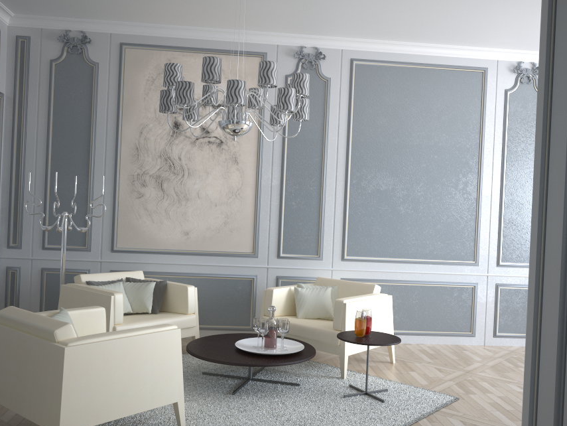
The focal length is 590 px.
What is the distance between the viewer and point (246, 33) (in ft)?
17.1

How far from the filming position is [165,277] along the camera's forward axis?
5.22m

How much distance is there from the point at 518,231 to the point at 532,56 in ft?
5.35

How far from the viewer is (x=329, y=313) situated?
185 inches

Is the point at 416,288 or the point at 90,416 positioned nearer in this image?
the point at 90,416

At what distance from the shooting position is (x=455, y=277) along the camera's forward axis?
17.9 feet

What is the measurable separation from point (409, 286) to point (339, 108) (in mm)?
1759

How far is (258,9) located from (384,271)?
2.53 metres

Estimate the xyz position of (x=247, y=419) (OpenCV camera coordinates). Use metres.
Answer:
(-0.20, 1.15, 3.28)

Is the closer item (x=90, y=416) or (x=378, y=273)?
(x=90, y=416)

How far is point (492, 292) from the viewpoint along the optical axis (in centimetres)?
550

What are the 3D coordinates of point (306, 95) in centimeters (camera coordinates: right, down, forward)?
(15, -77, 383)

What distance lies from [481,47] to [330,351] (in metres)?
3.12

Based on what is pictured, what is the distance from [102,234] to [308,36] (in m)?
2.53

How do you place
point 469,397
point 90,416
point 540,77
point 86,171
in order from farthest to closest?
point 86,171, point 469,397, point 90,416, point 540,77

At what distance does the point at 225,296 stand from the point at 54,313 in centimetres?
215

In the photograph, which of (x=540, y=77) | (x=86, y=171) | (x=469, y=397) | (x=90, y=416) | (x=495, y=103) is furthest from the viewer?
(x=495, y=103)

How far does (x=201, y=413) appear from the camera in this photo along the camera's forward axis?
3.35 metres

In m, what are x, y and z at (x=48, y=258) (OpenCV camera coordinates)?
(-2.05, 0.40, 5.12)

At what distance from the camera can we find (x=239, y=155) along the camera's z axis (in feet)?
17.3

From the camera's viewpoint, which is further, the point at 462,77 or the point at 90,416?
the point at 462,77

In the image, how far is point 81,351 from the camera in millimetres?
2640

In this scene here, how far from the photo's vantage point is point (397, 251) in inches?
213
